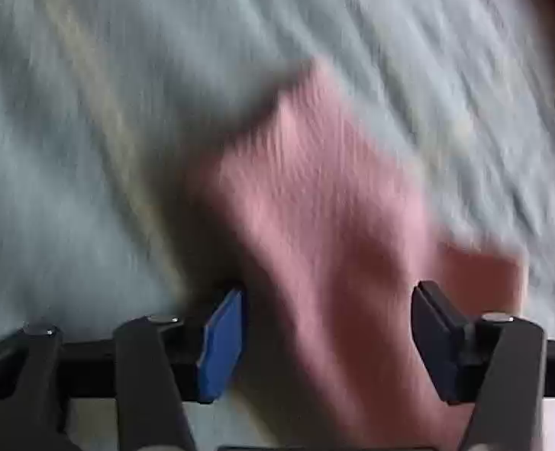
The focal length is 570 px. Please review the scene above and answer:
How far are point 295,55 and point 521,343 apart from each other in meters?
0.123

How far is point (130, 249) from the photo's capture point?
0.401 feet

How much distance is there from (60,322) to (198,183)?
0.049 m

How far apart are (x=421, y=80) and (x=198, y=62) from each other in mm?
131

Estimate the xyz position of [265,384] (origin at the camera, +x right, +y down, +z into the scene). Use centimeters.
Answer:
(-0.3, 4.0, 13.8)

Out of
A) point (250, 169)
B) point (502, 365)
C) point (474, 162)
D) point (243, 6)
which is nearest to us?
point (502, 365)

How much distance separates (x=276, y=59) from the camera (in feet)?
0.568

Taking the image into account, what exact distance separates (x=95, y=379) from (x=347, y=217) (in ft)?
0.305

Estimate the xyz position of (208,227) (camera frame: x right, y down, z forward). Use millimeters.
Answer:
(-17, 1, 138)

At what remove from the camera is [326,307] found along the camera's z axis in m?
0.154

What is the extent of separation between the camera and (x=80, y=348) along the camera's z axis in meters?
0.097

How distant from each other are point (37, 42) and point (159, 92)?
0.034 m

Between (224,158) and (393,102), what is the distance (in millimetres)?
101

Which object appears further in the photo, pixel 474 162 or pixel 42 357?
pixel 474 162

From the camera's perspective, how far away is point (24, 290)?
0.103 m

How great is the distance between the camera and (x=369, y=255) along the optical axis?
16.6cm

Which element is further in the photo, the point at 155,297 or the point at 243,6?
the point at 243,6

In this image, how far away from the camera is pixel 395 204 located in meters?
0.180

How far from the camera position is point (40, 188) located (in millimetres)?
110

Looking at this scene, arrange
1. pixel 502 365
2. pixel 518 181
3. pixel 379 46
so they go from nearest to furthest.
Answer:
1. pixel 502 365
2. pixel 379 46
3. pixel 518 181

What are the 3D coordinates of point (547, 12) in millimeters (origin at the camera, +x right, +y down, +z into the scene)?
(277, -215, 507)

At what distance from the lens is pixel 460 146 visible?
0.840 feet

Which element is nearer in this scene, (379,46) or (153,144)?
(153,144)
